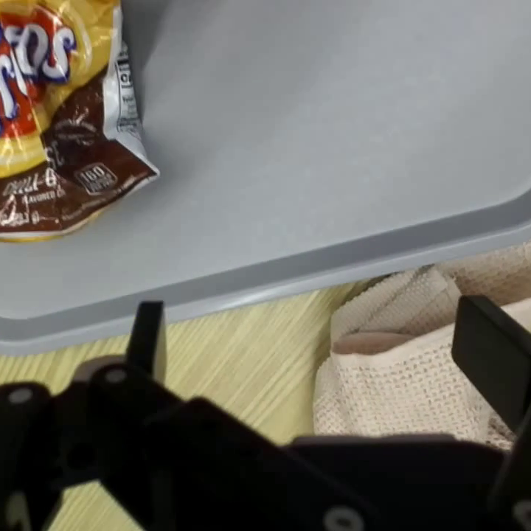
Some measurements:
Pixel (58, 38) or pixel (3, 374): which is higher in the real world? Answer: Pixel (58, 38)
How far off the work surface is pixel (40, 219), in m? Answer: 0.043m
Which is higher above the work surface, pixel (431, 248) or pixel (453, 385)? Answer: Pixel (453, 385)
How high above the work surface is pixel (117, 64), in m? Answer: 0.020m
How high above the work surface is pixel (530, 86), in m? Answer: 0.000m
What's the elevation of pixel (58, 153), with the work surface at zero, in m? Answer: 0.049m
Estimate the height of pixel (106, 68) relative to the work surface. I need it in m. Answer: 0.027m
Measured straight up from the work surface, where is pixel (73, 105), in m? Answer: 0.025m
